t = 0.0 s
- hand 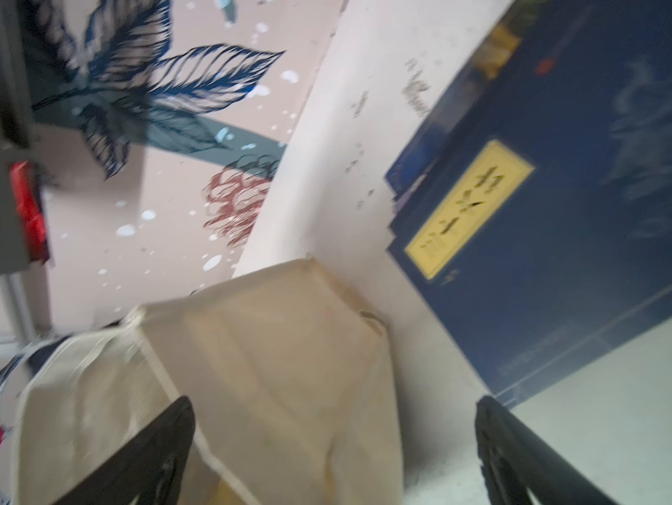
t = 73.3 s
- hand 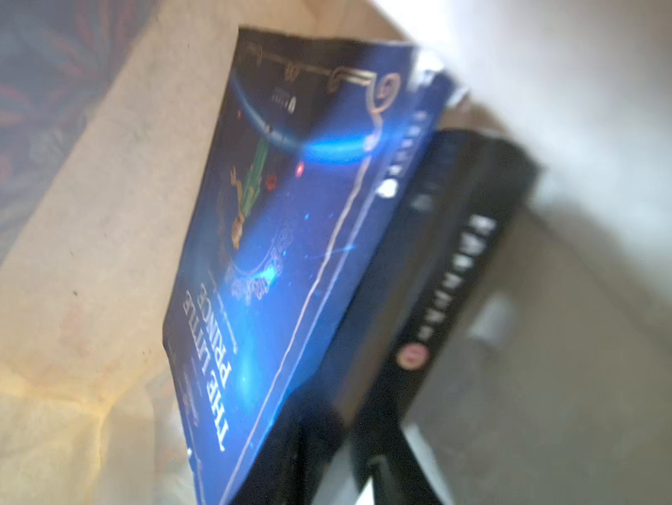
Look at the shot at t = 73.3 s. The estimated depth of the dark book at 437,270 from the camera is 6 centimeters.
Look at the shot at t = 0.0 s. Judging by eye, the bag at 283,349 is 21 centimeters from the camera.
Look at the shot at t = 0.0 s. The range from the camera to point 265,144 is 57 centimeters.
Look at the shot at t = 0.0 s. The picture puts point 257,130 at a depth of 54 centimeters.
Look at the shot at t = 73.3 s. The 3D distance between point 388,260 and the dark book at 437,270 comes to 1 centimeter.
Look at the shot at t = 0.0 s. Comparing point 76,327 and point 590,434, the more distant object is point 76,327.
